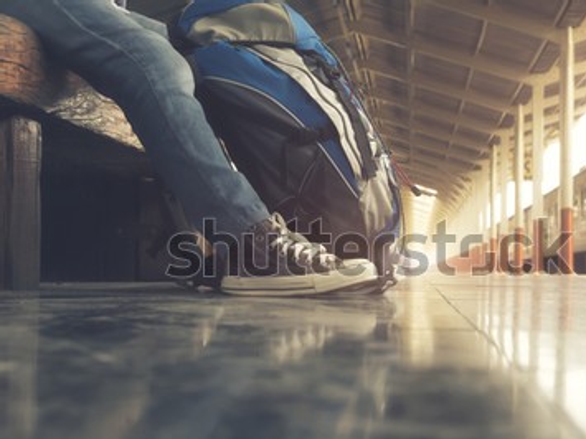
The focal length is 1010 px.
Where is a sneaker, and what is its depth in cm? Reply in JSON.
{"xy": [294, 266], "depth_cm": 180.0}
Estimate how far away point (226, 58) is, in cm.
206.6
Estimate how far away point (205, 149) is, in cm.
177.8
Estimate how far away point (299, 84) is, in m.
2.052
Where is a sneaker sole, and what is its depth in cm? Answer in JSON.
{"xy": [304, 283], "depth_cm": 178.7}
